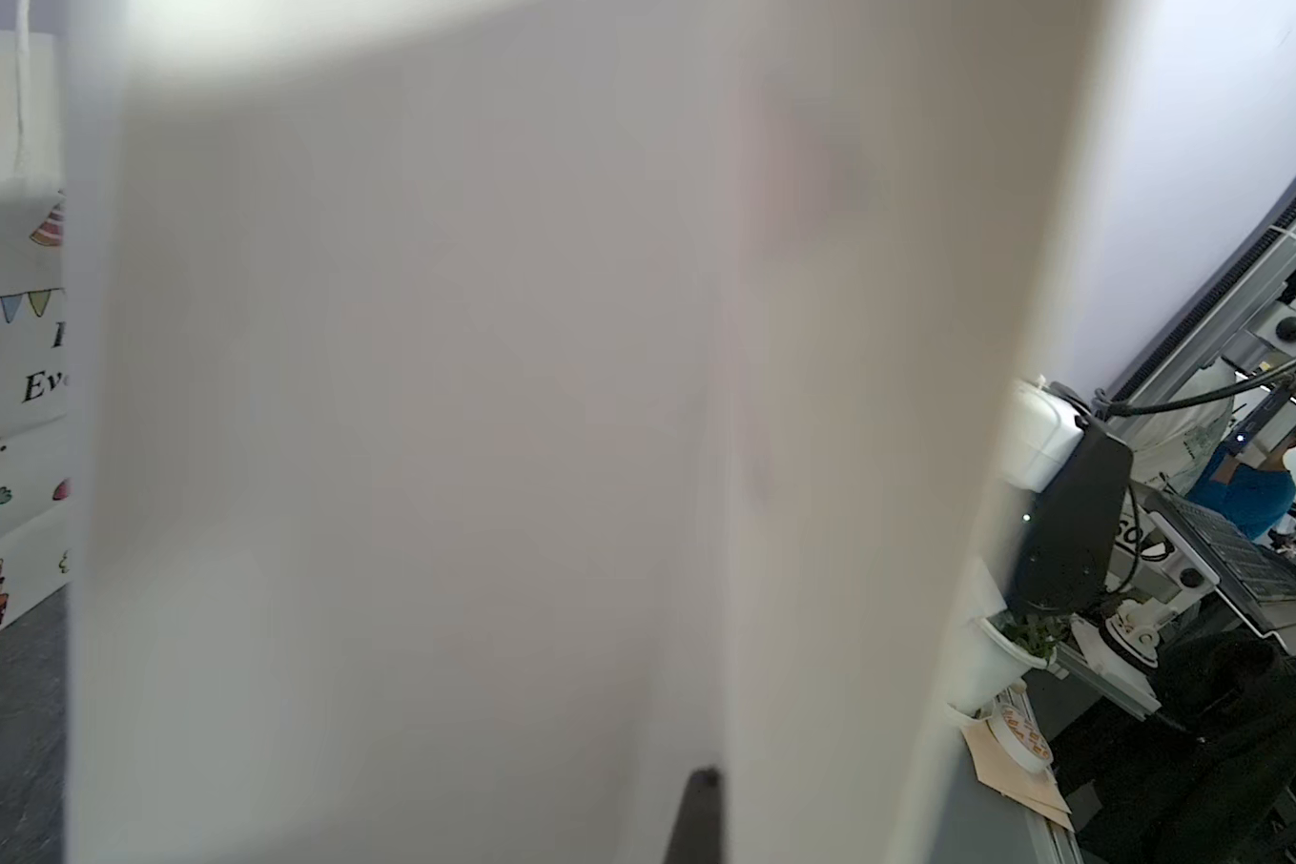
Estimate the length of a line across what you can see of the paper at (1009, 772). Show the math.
Physical size ~ 16.7 cm
Endpoints: (964, 738), (1069, 819)
Size in the image = sqrt((1069 - 964)**2 + (819 - 738)**2) = 133 px
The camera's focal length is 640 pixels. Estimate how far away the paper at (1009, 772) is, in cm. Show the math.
Distance = focal length * physical size / size in the image = 640 * 16.7 / 133 = 80.4 cm
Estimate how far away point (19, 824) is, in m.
0.33
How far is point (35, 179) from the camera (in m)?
0.32
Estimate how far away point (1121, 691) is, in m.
1.18
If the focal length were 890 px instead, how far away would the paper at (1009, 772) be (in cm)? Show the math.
Distance = focal length * physical size / size in the image = 890 * 16.7 / 133 = 111.8 cm
